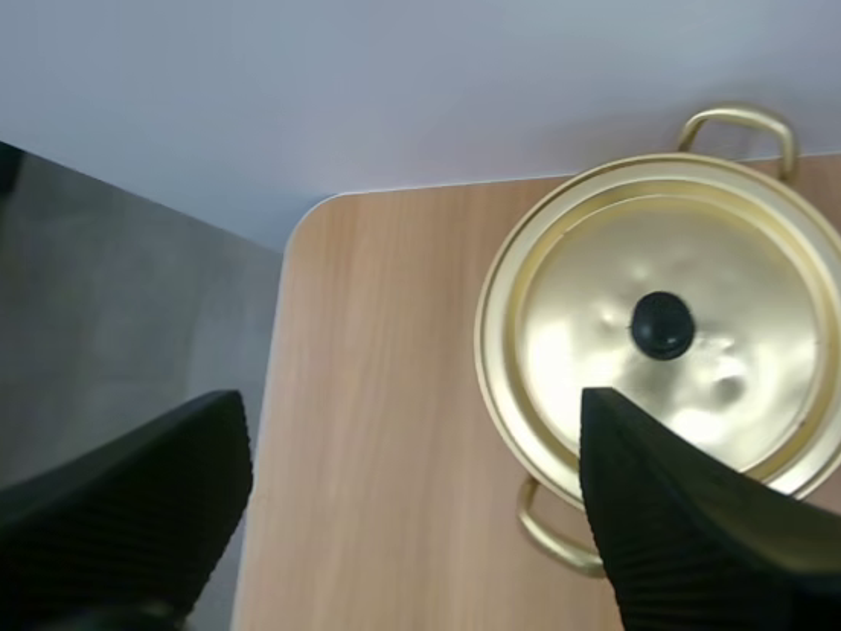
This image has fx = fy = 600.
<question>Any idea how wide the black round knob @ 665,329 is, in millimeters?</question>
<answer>Something like 27 millimeters.</answer>
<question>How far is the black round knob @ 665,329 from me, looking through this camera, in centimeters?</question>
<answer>Estimated at 24.7 centimeters.</answer>
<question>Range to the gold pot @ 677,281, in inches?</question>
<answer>Depth: 10.7 inches.</answer>
